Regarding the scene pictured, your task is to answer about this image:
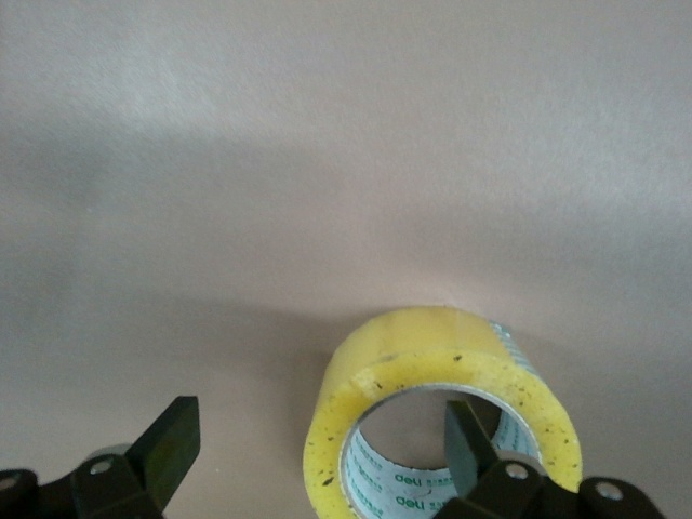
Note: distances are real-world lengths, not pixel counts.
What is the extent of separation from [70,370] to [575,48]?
11.29 inches

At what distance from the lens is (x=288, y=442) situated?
222 millimetres

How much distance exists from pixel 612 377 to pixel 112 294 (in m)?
0.249

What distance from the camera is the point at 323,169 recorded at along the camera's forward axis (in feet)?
0.618

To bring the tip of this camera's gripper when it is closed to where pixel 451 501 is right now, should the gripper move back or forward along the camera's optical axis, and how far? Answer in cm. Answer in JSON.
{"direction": "back", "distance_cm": 7.8}

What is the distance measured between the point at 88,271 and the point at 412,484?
19.5cm

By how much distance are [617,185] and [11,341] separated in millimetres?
308

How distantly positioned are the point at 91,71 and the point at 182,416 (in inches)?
6.23

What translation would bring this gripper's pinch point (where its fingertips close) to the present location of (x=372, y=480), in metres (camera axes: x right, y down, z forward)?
(0.021, 0.040, 0.033)

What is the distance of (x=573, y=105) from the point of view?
174 mm

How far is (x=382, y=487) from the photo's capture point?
19.9cm

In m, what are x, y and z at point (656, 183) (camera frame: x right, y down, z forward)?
(0.132, -0.035, 0.178)

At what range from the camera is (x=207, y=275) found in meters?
0.204

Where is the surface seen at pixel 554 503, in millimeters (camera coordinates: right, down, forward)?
(49, 57, 99)

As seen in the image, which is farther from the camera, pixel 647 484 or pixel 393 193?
pixel 647 484

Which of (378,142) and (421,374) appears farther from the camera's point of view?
(378,142)

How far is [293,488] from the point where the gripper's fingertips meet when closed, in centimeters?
9.0

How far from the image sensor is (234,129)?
0.188 metres

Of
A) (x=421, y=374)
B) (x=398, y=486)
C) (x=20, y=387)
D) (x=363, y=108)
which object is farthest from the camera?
(x=20, y=387)

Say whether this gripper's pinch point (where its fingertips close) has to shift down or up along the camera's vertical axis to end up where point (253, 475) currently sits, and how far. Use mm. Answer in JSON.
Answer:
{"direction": "down", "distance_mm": 53}

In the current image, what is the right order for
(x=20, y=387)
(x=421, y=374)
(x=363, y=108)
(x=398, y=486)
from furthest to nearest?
(x=20, y=387) > (x=398, y=486) > (x=363, y=108) > (x=421, y=374)

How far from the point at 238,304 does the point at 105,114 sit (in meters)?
0.107

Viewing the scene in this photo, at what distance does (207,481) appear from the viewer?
0.231m

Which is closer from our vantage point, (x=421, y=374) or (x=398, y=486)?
(x=421, y=374)

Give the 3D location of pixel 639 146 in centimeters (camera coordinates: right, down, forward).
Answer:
(12.3, -5.0, 17.6)

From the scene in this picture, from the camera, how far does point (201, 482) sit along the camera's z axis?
23.2cm

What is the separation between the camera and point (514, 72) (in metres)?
0.173
